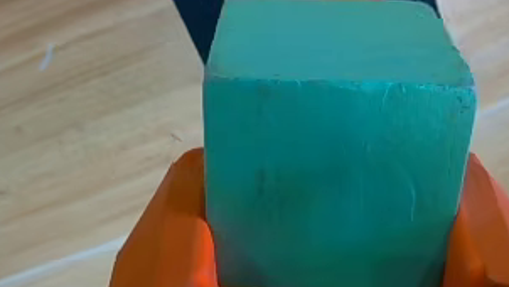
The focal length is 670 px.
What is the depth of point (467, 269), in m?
0.100
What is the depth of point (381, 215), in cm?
10.6
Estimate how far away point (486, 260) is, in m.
0.098
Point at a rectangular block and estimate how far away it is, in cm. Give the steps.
Location: (339, 102)
Edge pixels: (206, 142), (468, 147)
Size in pixels = √((468 − 206)² + (147 − 142)²) = 262 px
True size ≈ 3.9 cm
Depth = focal length × true size / size in pixels = 670 × 3.9 / 262 = 10.0 cm
